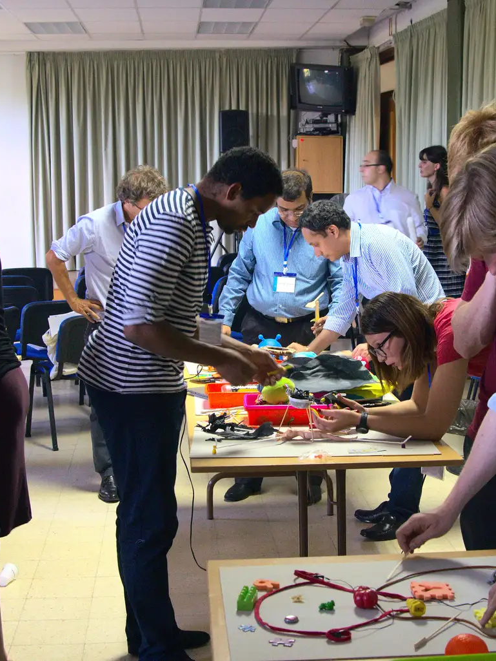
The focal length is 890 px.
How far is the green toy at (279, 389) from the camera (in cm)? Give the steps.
Opposite edges: (261, 389), (293, 389)
True size ≈ 10.9 cm
Apparent size = 293 - 261 = 32 px
Depth = focal length * true size / apparent size = 890 * 10.9 / 32 = 303.2 cm
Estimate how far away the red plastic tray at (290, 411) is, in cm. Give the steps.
Opposite edges: (243, 406), (327, 407)
True size ≈ 27.2 cm
Apparent size = sqrt((327 - 243)^2 + (407 - 406)^2) = 84 px
Depth = focal length * true size / apparent size = 890 * 27.2 / 84 = 288.2 cm
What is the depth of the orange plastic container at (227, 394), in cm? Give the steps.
Opposite edges: (205, 390), (256, 391)
True size ≈ 18.6 cm
Apparent size = sqrt((256 - 205)^2 + (391 - 390)^2) = 51 px
Depth = focal length * true size / apparent size = 890 * 18.6 / 51 = 324.6 cm
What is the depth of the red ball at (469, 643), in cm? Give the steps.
Opposite edges: (444, 649), (488, 647)
True size ≈ 6.3 cm
Apparent size = sqrt((488 - 444)^2 + (649 - 647)^2) = 44 px
Depth = focal length * true size / apparent size = 890 * 6.3 / 44 = 127.4 cm
